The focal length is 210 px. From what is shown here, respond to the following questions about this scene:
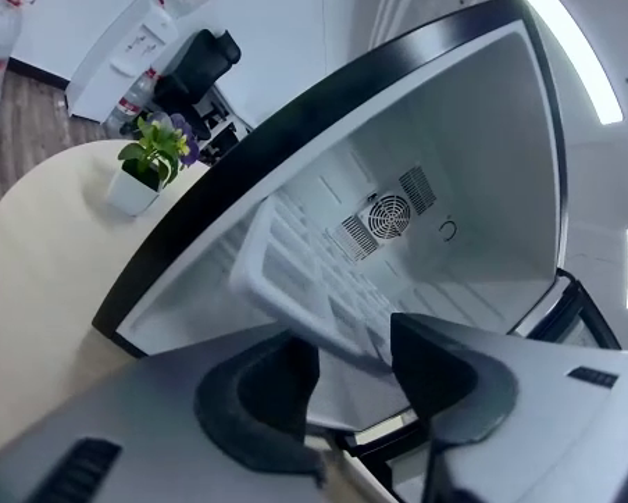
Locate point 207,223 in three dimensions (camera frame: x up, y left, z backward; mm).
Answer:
(14, 57, -108)

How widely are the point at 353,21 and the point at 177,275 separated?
3291mm

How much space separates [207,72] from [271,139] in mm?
2207

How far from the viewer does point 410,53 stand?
7.1cm

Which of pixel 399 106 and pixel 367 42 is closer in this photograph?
pixel 399 106

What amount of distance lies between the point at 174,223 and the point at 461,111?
30.5cm

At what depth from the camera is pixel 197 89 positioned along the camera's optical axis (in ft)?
4.870

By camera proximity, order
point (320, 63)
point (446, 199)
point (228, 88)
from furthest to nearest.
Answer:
point (320, 63), point (228, 88), point (446, 199)

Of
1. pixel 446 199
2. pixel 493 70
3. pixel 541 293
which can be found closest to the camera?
pixel 493 70

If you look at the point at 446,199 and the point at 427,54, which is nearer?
the point at 427,54

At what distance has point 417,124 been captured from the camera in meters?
0.263

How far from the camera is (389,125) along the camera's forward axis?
264 mm

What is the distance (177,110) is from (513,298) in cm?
206.0

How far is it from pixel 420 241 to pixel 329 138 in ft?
1.148

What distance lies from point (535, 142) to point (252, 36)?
8.165ft

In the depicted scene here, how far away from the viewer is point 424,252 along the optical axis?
0.392 metres

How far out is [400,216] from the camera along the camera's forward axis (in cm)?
33.4

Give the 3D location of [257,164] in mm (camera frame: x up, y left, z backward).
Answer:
(41, 29, -97)

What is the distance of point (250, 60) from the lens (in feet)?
5.598

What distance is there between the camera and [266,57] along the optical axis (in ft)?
5.788

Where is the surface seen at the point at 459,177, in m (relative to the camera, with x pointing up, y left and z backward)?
(0.123, -0.246, -0.286)

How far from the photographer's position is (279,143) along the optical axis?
93 millimetres

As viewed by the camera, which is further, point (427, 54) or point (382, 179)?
point (382, 179)
